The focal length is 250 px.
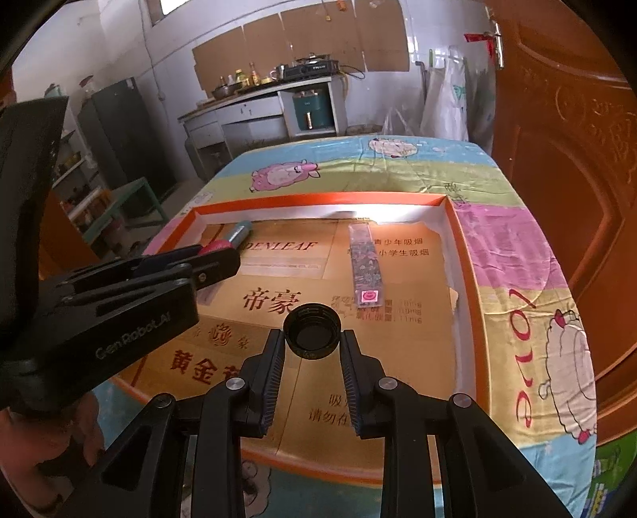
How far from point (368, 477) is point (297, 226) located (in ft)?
0.767

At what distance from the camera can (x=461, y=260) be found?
16.1 centimetres

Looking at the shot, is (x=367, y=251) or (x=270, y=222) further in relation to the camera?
(x=270, y=222)

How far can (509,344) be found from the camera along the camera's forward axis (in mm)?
130

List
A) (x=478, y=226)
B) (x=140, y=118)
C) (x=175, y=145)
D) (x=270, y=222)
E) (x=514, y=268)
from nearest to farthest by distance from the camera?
(x=514, y=268) < (x=478, y=226) < (x=270, y=222) < (x=140, y=118) < (x=175, y=145)

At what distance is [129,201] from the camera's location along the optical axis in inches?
76.45

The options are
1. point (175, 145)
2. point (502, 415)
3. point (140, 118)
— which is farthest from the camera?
point (175, 145)

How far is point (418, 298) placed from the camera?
0.171 m

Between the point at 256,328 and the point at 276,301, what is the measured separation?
0.089ft

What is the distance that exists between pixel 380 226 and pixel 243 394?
0.203 m

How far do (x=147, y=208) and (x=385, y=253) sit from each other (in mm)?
2679

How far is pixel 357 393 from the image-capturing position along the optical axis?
0.071 metres

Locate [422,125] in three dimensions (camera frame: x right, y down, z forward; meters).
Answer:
(0.635, -0.863, 1.149)

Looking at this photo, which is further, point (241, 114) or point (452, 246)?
point (241, 114)

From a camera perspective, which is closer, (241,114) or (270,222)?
(270,222)

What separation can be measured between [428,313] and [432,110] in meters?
1.319

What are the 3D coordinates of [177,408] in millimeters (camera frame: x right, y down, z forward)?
(-44, 43, 61)

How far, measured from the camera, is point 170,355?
17.7 centimetres

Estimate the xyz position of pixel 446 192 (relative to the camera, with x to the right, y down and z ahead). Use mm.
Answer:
(165, -101, 265)

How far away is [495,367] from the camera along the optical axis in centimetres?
12.3

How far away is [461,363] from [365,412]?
104 mm

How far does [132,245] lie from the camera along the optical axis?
147.6 cm

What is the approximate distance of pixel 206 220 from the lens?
0.973 feet
